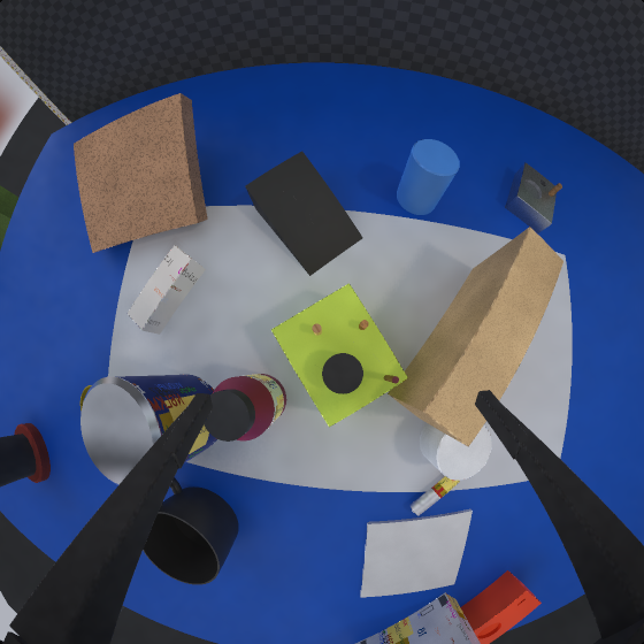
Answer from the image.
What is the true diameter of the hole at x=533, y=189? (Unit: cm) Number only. 3
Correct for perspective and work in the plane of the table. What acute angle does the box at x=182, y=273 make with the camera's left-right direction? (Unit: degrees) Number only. 53
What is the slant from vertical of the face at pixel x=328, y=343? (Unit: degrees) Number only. 90
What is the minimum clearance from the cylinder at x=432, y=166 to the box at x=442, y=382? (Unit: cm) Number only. 7
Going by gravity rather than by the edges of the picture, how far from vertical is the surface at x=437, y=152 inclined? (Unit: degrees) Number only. 90
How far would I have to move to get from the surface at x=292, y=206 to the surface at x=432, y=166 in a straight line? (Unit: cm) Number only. 13
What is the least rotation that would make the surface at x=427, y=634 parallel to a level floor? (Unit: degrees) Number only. 90
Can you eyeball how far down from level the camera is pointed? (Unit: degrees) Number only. 81
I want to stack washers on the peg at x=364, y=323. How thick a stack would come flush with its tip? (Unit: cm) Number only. 1
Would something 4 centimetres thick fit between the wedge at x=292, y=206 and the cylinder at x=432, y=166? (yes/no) yes
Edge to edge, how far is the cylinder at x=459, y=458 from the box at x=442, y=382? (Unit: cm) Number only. 1
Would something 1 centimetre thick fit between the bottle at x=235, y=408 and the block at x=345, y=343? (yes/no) yes
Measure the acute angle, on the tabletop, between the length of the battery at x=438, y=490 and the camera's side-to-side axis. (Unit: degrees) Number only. 39
